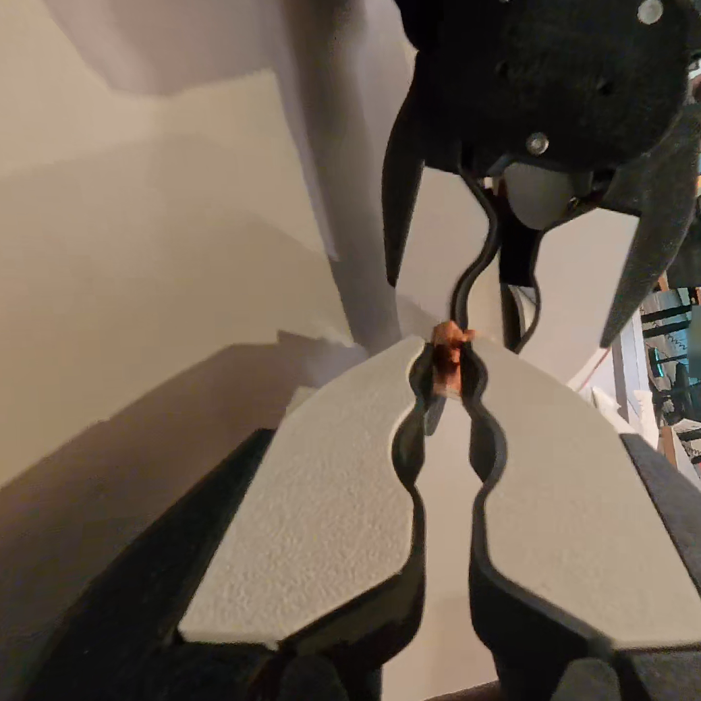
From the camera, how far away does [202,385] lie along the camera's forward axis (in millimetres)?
149

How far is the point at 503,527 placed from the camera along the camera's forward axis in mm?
73

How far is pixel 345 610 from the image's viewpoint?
0.07 meters

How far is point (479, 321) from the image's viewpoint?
11.53 inches

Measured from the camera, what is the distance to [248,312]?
168 millimetres

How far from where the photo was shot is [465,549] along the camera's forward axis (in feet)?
0.75

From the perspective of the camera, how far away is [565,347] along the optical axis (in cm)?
16.3

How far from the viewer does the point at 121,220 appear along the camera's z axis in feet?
0.48

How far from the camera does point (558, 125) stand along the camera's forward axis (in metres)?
0.15
